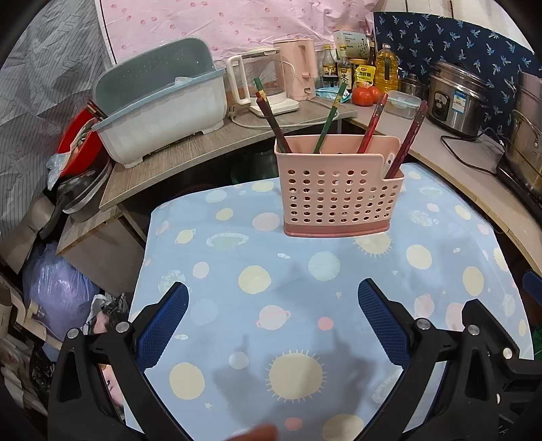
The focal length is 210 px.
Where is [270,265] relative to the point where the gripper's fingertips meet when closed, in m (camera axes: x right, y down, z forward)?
(-0.001, 0.033, 0.175)

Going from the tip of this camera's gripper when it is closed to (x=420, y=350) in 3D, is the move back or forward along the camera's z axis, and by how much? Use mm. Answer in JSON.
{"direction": "back", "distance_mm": 85}

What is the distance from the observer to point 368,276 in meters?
0.268

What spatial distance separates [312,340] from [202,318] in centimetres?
15.0

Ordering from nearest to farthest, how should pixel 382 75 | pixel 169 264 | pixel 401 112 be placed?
pixel 169 264, pixel 401 112, pixel 382 75

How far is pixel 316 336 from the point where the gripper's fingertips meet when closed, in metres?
0.153

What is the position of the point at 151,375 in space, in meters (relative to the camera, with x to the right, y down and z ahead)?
(-0.165, 0.214, 0.192)

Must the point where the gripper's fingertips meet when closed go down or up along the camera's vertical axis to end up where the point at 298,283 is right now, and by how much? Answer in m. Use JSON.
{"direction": "down", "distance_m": 0.053}

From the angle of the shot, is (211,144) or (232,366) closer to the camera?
(232,366)

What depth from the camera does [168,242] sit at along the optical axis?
0.366m

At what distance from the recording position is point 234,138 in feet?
1.654

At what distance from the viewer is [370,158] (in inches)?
8.96

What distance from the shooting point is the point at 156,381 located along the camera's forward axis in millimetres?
186

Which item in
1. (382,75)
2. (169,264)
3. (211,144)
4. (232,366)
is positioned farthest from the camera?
(382,75)

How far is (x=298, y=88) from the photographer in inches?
25.33

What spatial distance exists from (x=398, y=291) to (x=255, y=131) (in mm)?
485

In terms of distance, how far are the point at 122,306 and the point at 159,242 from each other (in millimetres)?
431

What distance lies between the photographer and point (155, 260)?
1.115 ft

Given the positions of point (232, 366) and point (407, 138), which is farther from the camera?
point (407, 138)

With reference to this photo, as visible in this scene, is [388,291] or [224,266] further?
[224,266]

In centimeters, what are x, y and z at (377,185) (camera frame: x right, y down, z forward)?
(14.6, -4.8, 25.7)

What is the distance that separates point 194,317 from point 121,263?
1.764 ft

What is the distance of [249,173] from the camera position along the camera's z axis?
764mm

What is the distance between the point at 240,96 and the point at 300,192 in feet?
1.638

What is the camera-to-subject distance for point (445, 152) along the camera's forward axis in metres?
0.416

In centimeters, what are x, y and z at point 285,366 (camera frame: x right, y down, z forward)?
(1.6, 17.2, 20.2)

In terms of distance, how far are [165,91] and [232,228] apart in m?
0.384
